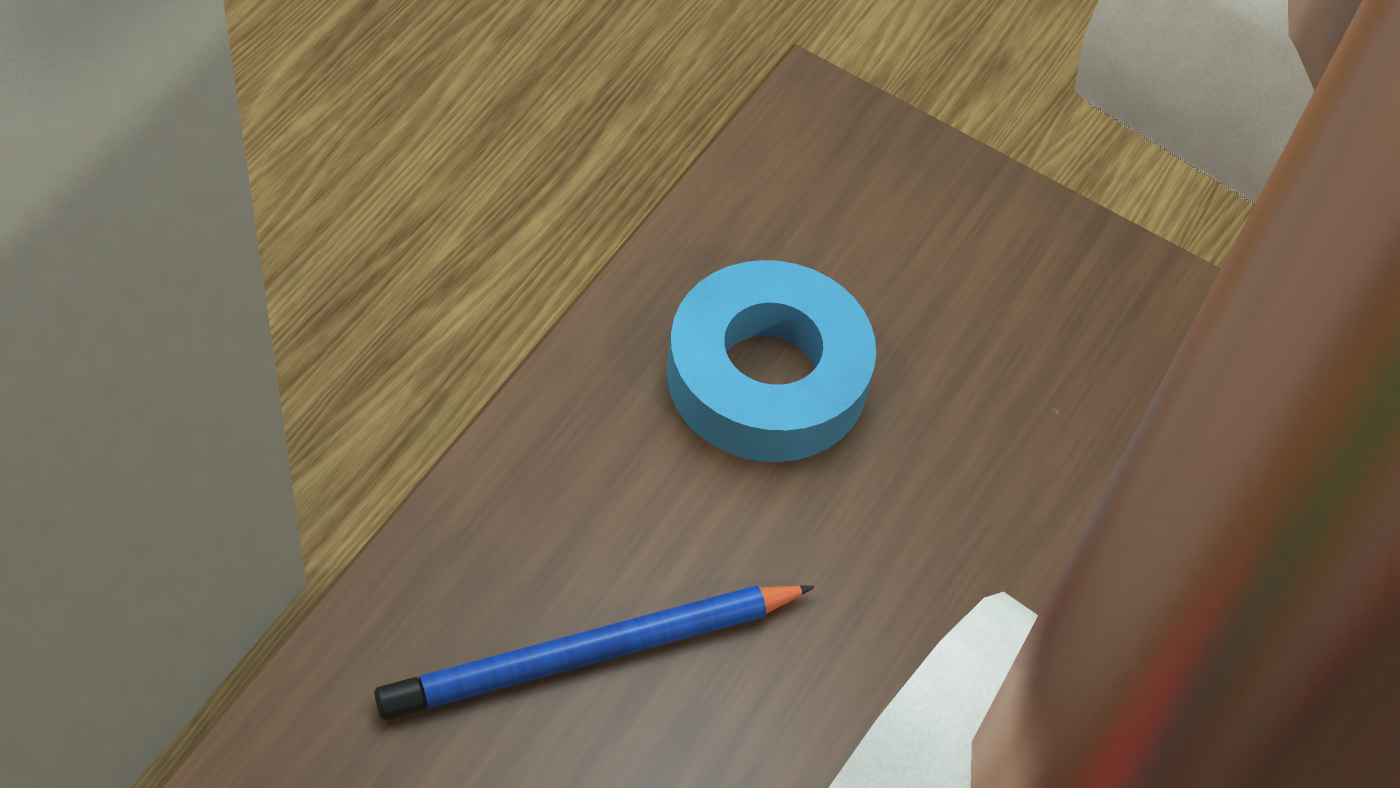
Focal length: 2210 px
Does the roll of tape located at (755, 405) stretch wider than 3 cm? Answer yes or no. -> yes
